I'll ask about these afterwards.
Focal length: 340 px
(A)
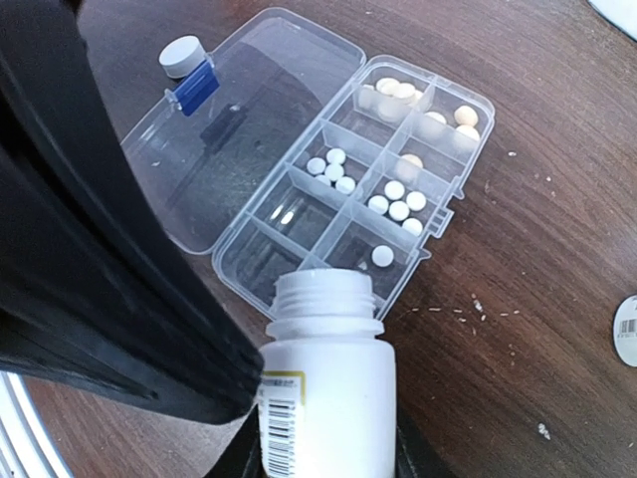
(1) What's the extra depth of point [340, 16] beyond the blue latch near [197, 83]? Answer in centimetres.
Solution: 3.9
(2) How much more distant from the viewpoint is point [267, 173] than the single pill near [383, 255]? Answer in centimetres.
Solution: 2.2
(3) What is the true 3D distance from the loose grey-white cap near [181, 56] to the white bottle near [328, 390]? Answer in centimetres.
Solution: 20.3
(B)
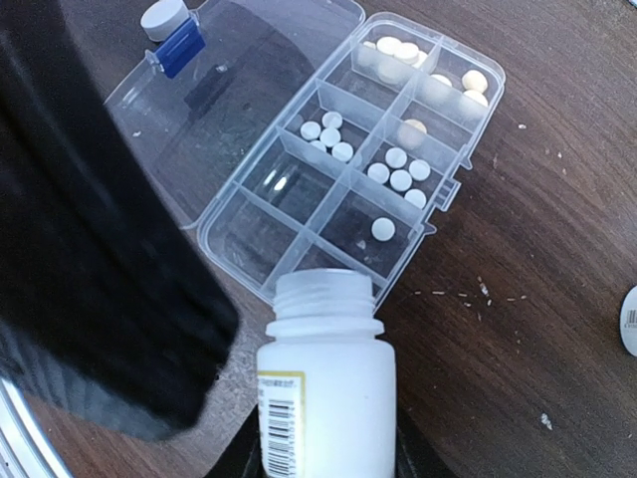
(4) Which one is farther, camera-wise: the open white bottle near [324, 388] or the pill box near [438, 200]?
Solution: pill box
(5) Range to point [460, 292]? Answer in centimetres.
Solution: 11.4
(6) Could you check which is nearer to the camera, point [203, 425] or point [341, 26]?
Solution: point [203, 425]
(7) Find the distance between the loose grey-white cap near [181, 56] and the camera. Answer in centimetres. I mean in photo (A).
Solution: 17.6
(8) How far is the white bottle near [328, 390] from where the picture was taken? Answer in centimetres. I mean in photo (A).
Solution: 6.1
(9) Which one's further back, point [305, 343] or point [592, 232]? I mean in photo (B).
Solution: point [592, 232]
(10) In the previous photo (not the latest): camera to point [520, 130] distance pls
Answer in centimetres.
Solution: 14.5
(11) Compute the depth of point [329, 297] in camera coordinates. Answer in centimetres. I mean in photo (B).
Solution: 7.2
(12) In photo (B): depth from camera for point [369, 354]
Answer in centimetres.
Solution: 6.6
